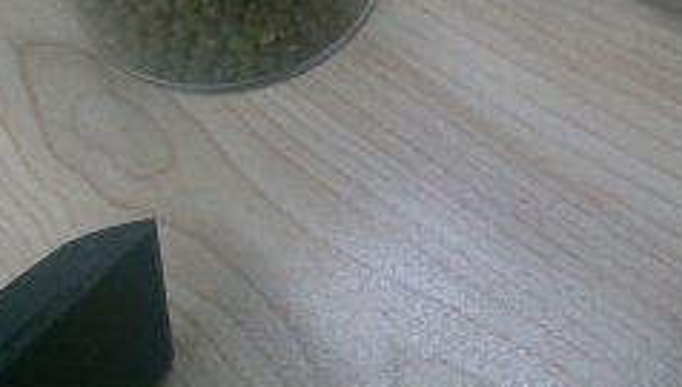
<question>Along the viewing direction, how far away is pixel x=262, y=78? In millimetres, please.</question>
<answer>It's 114 millimetres away.</answer>
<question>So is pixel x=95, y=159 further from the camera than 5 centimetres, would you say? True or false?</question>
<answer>True.</answer>
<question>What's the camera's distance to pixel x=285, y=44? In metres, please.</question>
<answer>Maybe 0.109 metres.</answer>
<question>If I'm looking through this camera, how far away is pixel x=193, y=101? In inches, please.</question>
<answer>4.6 inches from the camera.</answer>
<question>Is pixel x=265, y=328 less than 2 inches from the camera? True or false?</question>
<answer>False.</answer>
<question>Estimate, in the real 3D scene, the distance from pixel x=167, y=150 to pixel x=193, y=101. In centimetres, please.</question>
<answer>~1.1 centimetres</answer>
